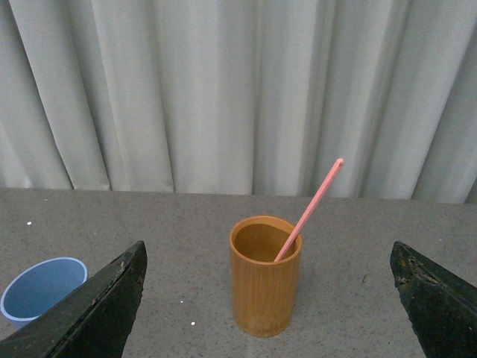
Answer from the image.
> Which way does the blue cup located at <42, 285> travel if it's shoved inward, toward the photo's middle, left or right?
right
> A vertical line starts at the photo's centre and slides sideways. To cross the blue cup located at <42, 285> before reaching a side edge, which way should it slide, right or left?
left
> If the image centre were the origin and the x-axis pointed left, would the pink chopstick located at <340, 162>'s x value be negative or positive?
negative
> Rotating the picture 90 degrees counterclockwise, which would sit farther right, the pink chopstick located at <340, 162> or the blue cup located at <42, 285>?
the blue cup
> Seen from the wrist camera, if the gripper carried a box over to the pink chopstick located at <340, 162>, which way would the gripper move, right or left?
right
